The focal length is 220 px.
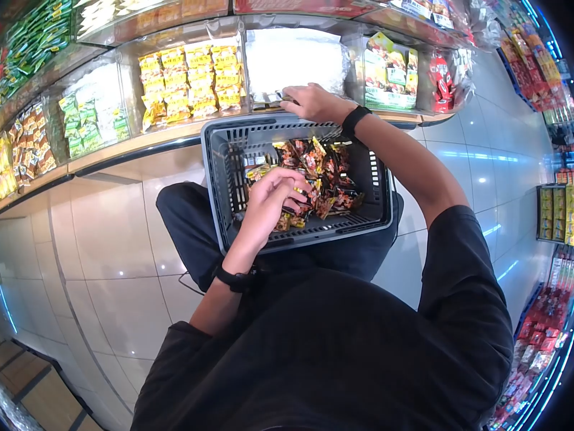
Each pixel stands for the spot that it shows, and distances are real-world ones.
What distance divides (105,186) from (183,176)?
51.2 centimetres

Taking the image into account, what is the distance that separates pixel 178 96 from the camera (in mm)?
479

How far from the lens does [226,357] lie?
0.798 feet

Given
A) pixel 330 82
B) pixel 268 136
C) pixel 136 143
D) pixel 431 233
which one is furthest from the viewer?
pixel 268 136

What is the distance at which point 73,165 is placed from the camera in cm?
43.6

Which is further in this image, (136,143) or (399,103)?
(399,103)

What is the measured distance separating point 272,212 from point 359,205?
0.449 meters

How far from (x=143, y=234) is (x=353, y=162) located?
41.96 inches

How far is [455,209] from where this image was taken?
8.93 inches

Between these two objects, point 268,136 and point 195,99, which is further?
point 268,136

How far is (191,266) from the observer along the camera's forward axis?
19.78 inches

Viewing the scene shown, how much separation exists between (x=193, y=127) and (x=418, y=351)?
0.624 m

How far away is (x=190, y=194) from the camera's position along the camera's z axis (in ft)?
1.768

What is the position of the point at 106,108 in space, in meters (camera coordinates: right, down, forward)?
(-0.514, -0.315, 0.420)

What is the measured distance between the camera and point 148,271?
1.036 metres

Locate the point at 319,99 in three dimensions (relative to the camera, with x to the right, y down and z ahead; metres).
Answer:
(0.068, -0.231, 0.397)

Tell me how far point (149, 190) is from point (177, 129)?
65.1 centimetres

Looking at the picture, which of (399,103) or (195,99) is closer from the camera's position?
(195,99)

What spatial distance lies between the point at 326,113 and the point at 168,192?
1.441ft

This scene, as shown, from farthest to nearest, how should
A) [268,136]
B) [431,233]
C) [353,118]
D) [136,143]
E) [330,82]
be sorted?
[268,136] > [330,82] > [136,143] > [353,118] > [431,233]

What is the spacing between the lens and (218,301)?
346 mm

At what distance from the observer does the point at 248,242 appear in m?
0.336

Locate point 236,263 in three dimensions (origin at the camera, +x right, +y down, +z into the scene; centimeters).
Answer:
(-8.1, 7.6, 34.1)
